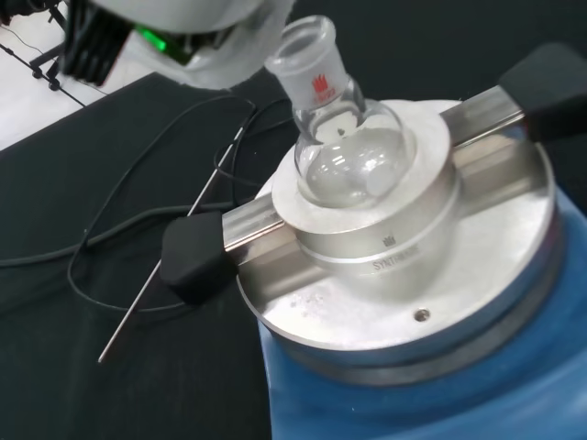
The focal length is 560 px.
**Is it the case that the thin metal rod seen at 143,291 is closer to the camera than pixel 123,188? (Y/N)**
Y

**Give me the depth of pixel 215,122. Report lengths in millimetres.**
550 mm

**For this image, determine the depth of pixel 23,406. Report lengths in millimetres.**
387 mm

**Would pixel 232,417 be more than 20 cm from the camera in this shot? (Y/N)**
Y

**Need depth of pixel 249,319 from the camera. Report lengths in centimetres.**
36.0 cm

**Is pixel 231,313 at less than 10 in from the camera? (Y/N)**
N

